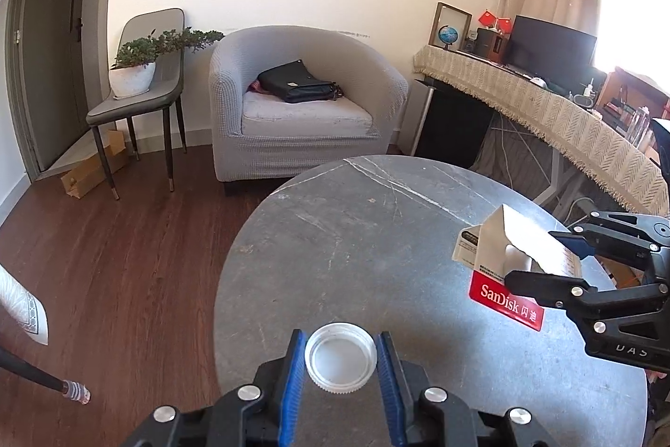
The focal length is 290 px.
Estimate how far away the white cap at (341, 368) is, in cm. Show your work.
Physical size ≈ 3.1 cm
Endpoints: (341, 322), (341, 394)
Size in the image = 394 - 322 = 72 px
Distance from the camera = focal length * physical size / size in the image = 290 * 3.1 / 72 = 12.5 cm
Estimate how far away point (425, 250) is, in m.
0.250
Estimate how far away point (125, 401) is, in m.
0.512
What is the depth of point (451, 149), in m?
1.500
